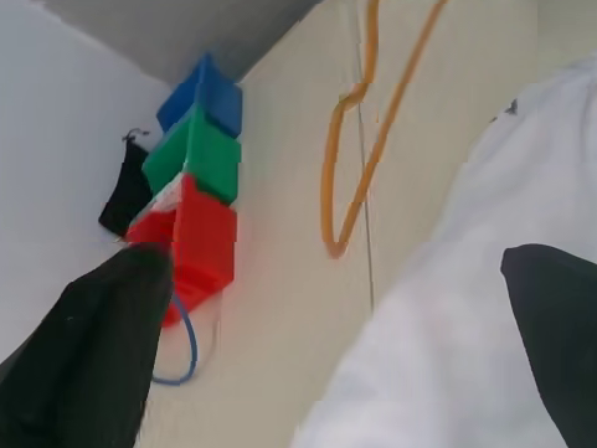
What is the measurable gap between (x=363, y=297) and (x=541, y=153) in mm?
160

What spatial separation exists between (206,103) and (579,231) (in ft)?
1.719

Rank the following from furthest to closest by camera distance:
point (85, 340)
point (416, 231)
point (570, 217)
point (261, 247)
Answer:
point (261, 247) → point (416, 231) → point (570, 217) → point (85, 340)

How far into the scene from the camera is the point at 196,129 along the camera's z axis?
2.024 ft

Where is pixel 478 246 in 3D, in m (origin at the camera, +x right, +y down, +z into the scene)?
(0.103, 0.013, 0.278)

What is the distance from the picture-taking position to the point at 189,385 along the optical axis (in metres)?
0.515

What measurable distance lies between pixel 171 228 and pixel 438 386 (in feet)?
1.388

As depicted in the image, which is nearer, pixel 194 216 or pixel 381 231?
pixel 381 231

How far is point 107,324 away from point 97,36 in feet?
2.904

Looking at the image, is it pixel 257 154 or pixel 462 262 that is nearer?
pixel 462 262

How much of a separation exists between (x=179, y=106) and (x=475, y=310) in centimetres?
62.4

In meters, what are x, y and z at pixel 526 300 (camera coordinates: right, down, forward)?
(0.044, 0.015, 0.093)

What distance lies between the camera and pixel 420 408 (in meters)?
0.274

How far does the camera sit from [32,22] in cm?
76.7

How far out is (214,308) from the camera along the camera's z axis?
54.4 centimetres

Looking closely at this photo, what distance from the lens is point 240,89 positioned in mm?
753

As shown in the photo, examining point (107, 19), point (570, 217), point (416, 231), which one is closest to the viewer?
point (570, 217)

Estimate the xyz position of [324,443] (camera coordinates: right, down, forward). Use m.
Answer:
(0.017, 0.143, 0.316)

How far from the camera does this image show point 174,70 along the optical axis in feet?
2.871

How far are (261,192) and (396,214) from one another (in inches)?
9.17

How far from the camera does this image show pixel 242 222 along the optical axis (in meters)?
0.580

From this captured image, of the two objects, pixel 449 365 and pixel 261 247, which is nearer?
pixel 449 365

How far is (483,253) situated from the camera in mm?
275
